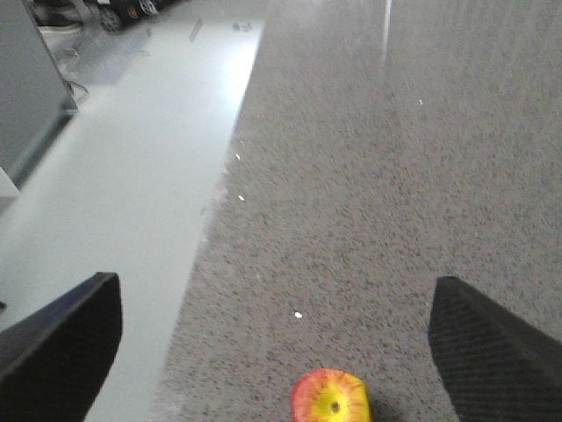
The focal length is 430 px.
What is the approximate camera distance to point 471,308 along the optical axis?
0.098 meters

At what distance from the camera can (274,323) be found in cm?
45.5

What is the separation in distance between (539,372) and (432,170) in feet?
1.810

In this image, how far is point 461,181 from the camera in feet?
1.887

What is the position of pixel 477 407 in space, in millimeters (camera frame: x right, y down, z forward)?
(42, 44, 92)

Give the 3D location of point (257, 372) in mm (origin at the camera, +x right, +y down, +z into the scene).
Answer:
(-21, 169, 421)

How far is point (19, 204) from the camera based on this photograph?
74.20 inches

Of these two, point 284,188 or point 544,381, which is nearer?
point 544,381

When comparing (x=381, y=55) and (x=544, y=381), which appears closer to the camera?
(x=544, y=381)

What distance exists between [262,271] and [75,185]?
5.543ft

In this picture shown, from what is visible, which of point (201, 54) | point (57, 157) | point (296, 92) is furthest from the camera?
point (201, 54)

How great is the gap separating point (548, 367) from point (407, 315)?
39.5cm

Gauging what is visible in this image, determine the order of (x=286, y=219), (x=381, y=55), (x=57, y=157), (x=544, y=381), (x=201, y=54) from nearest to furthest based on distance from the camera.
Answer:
(x=544, y=381), (x=286, y=219), (x=381, y=55), (x=57, y=157), (x=201, y=54)

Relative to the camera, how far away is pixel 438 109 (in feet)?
2.268

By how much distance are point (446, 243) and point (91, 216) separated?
1.608 meters

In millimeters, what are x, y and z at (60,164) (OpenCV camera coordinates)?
(-1029, -153, 2050)

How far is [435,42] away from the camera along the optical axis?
0.843 metres

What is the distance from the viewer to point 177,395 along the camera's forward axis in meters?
0.412

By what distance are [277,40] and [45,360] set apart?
901mm

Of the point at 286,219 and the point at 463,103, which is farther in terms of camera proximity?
the point at 463,103

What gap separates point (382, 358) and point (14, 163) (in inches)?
77.84

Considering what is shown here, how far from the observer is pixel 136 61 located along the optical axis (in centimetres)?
271.3

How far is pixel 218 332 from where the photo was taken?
45.3 cm
